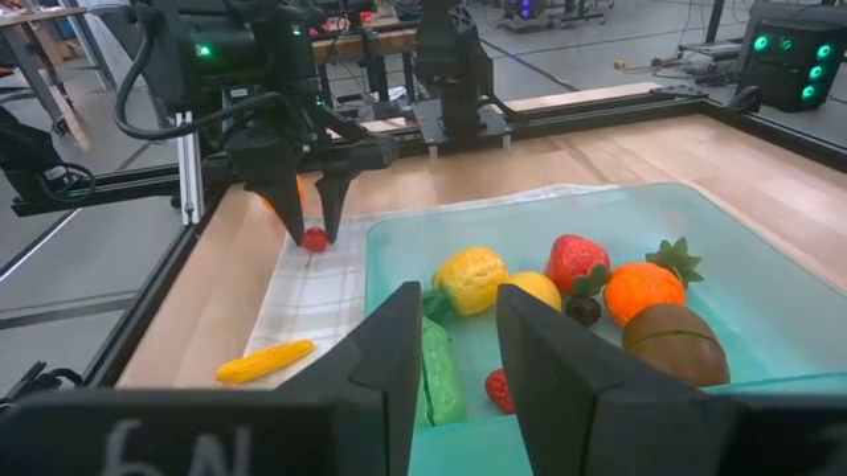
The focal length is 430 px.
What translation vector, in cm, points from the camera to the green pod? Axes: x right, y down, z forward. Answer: (1.1, 9.7, 23.7)
